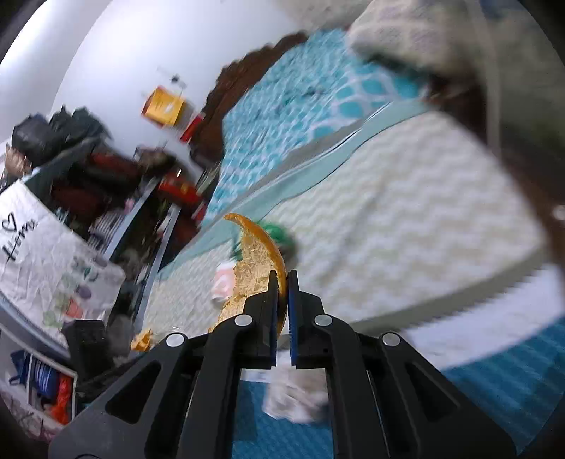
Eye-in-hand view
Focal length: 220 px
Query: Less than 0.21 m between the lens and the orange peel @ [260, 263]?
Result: yes
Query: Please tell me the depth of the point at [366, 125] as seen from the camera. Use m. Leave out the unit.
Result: 0.363
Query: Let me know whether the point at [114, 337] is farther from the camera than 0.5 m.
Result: yes
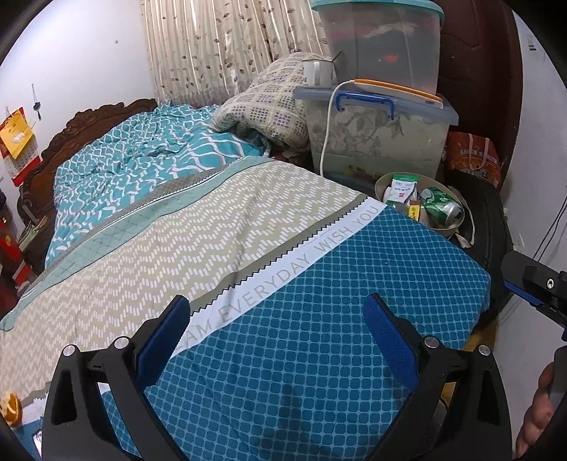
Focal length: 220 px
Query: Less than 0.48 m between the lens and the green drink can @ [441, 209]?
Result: yes
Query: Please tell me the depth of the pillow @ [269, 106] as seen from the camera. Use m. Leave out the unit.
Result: 0.615
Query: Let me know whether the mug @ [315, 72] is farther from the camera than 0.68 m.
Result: no
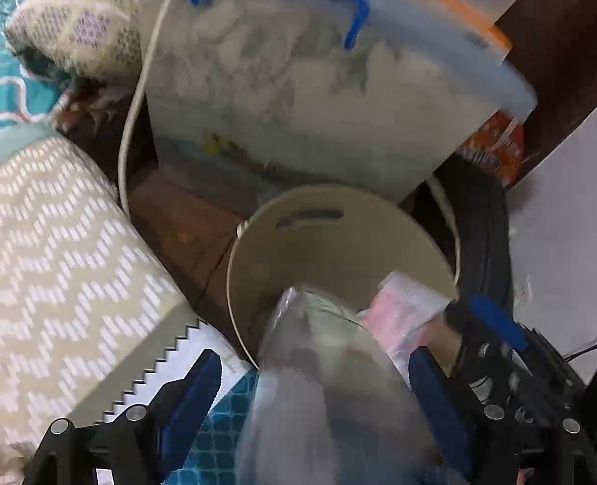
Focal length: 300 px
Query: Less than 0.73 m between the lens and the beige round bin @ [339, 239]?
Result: yes
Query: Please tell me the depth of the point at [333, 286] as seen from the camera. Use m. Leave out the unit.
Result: 0.352
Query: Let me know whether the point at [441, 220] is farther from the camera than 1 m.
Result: no
